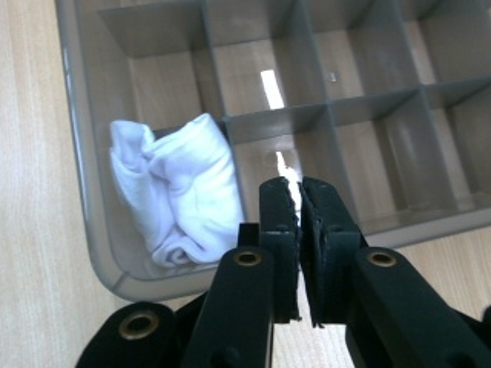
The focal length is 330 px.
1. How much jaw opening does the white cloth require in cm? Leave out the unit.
5.7
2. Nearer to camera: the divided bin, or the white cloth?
divided bin
